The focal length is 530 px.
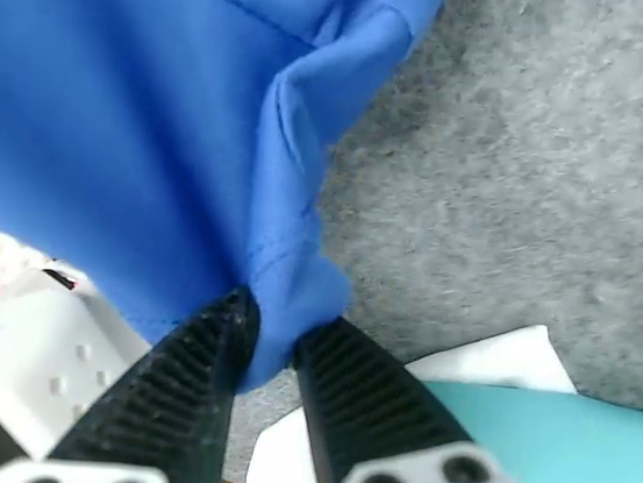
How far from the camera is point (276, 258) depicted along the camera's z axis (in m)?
0.121

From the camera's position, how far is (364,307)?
0.661 feet

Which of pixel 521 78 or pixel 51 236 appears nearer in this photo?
pixel 51 236

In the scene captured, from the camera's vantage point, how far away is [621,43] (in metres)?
0.147

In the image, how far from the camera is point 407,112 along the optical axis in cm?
16.3

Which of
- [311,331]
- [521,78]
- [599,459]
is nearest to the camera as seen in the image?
[311,331]

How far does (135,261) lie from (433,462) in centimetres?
8.5

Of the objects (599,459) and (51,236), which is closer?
(51,236)

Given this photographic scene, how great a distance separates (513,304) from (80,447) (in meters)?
0.155

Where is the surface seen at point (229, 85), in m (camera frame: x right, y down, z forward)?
(-0.022, -0.038, 0.128)

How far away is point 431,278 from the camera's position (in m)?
0.191

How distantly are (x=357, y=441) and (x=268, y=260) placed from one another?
48 millimetres

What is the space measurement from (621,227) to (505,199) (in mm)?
38

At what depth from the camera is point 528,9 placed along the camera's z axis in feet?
0.479

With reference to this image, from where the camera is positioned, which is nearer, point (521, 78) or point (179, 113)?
point (179, 113)

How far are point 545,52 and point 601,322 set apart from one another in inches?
3.97

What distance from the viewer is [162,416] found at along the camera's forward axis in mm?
89

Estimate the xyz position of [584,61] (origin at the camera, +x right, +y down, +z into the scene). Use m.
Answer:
(0.074, -0.051, 0.151)

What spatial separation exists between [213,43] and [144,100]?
0.021 m

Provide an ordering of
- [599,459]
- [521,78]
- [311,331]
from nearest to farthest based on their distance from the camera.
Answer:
[311,331] < [521,78] < [599,459]

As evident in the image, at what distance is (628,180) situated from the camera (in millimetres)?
166

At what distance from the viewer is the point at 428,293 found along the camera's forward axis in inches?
7.66

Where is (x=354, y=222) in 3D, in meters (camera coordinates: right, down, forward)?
(0.011, -0.006, 0.184)
